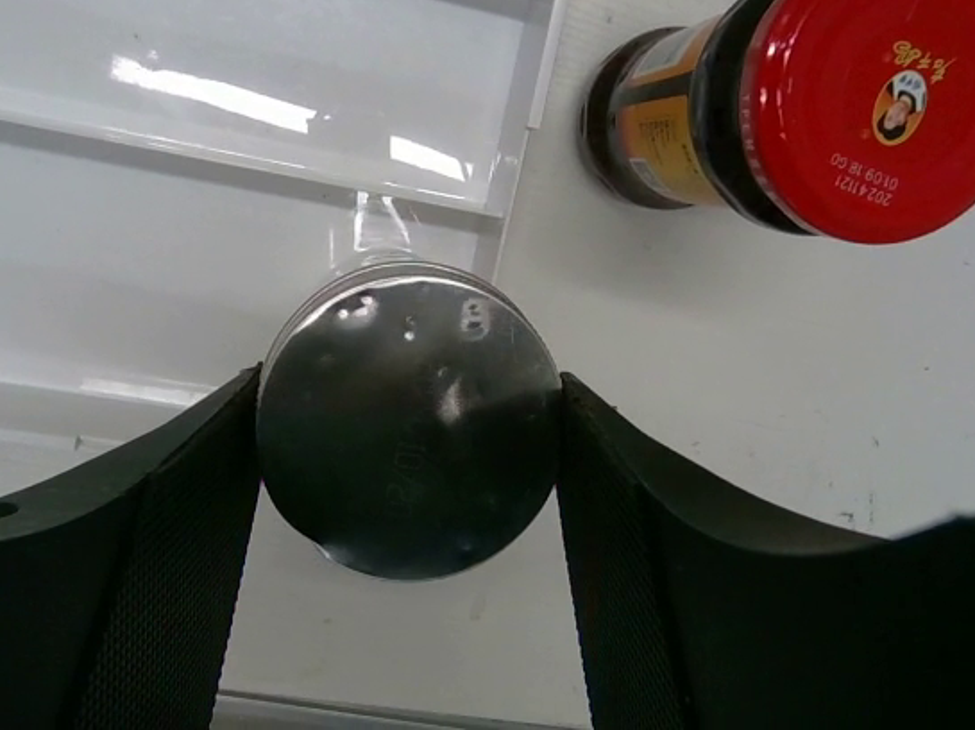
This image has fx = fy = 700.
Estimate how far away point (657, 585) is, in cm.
7.8
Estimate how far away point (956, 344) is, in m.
0.314
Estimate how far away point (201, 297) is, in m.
0.268
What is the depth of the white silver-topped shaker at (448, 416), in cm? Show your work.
Physical size ~ 5.6 cm
Opposite edges: (256, 412), (557, 419)
Size in pixels = sqrt((557 - 256)**2 + (419 - 412)**2) = 301 px
Depth = focal length * physical size / size in pixels = 700 * 5.6 / 301 = 13.0 cm
